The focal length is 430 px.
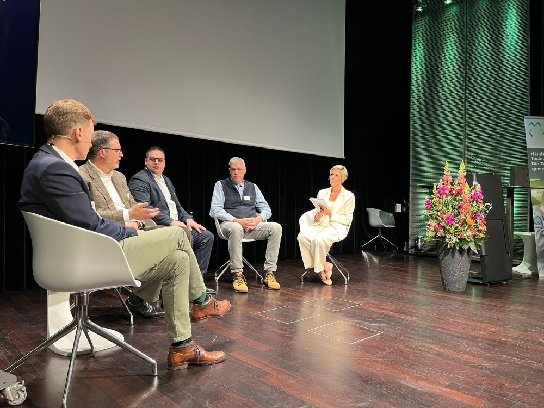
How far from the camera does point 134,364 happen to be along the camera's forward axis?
221 cm

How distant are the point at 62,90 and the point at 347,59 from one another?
480 centimetres

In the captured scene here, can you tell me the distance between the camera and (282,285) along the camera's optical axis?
4375mm

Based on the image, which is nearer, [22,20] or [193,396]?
[193,396]

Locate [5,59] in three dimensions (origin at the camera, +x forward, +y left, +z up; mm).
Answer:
(3268, 2039, 1104)

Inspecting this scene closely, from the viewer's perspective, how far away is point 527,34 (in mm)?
6250

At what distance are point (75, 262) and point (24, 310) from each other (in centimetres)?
191

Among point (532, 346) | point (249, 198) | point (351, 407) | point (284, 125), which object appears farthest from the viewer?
point (284, 125)

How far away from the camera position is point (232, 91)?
5.25 meters

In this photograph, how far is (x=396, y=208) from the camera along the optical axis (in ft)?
25.0

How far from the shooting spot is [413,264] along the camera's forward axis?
5.90 m

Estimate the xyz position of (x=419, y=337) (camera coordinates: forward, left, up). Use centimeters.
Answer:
(266, -92, -83)

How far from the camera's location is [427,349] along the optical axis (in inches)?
96.0

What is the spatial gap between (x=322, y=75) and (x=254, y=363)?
5172mm

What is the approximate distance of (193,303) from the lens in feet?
7.86

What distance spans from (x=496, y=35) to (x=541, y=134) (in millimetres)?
1922

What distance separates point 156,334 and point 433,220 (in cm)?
275

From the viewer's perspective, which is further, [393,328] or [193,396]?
[393,328]

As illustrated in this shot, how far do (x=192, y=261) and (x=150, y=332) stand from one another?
87cm

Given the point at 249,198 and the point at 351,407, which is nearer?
the point at 351,407

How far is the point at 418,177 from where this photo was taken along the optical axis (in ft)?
24.7

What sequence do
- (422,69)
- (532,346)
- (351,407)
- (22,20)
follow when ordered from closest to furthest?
(351,407), (532,346), (22,20), (422,69)

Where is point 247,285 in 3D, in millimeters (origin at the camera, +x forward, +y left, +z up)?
(4348, 246, -827)
